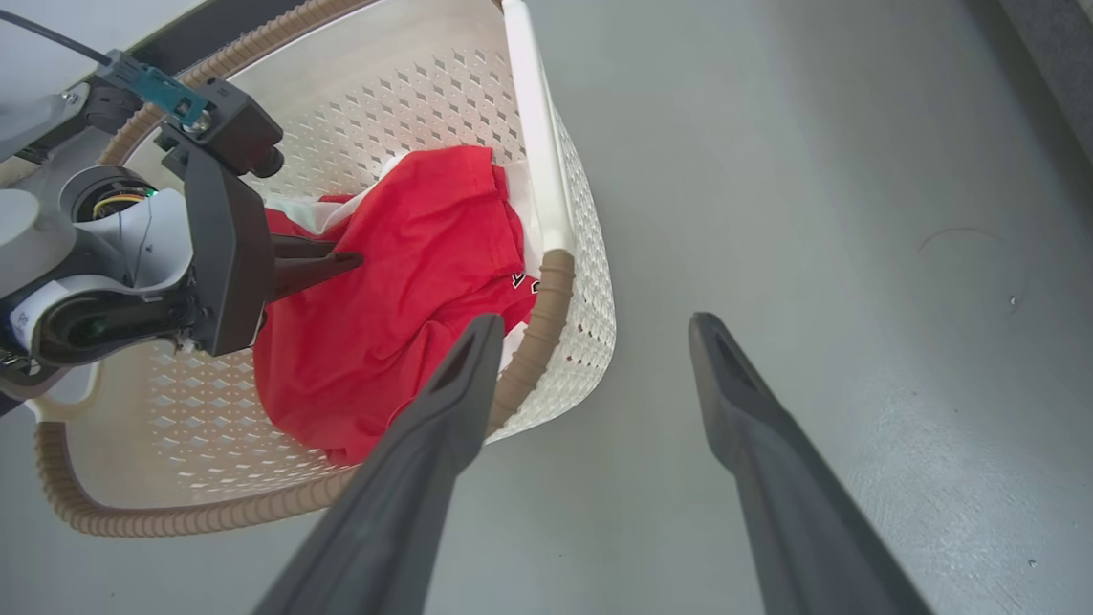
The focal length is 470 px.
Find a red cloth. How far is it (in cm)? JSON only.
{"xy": [355, 341], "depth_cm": 30.0}
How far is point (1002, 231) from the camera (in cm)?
25.5
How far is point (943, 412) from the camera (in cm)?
24.7
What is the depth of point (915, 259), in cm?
26.6
